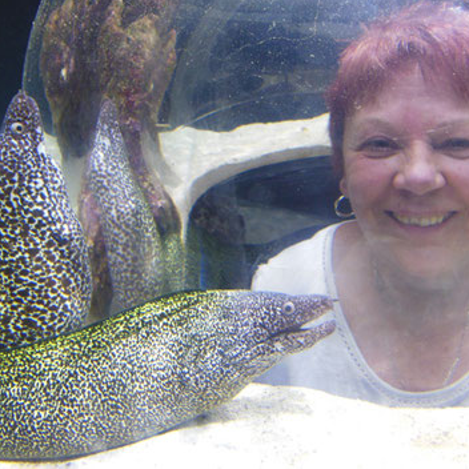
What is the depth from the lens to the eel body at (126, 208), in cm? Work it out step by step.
Opposite edges: (109, 99), (127, 310)
Real span across the view ≈ 22.2 cm
Span in pixels = sqrt((127 - 109)^2 + (310 - 99)^2) = 212 px
Focal length ≈ 690 px
Distance = focal length * real span / span in pixels = 690 * 22.2 / 212 = 72.3 cm
